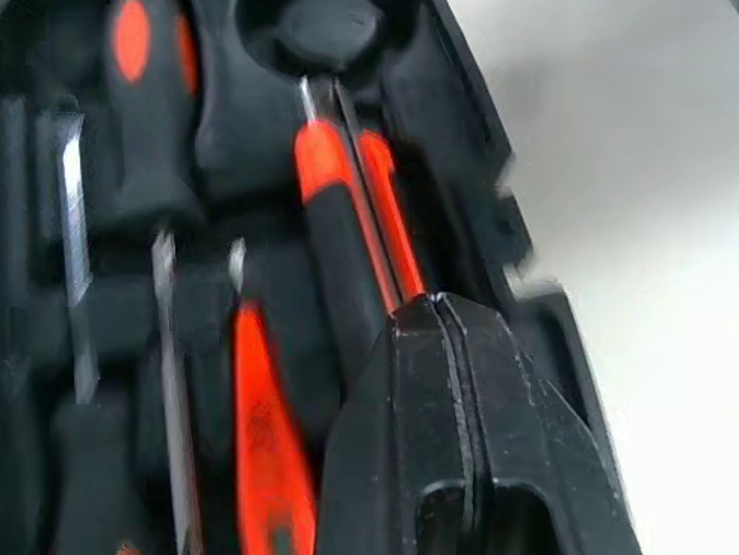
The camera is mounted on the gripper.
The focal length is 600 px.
1. Say the depth of pixel x=380, y=167.
A) 439mm
B) 161mm
C) 266mm
B) 161mm
2. What is the depth value of pixel x=188, y=204?
A) 163mm
B) 315mm
A) 163mm
3. is pixel x=268, y=148 closer than 90mm to the camera
A) No
B) Yes
A) No
4. What depth does the camera see pixel x=720, y=188 at?
A) 103mm
B) 182mm
B) 182mm
5. How far away does pixel x=496, y=330 sit from the point where this was shot?
A) 75mm
B) 144mm
C) 39mm
A) 75mm
6. What's the distance to pixel x=27, y=493 from the camera position?
A) 221mm
B) 137mm
B) 137mm
7. At what distance from the camera does pixel x=629, y=165 appear?
A) 185mm
B) 331mm
A) 185mm
8. Can you measure pixel x=720, y=188 to pixel x=268, y=148?
A) 138mm
B) 248mm
C) 43mm
D) 77mm
A) 138mm
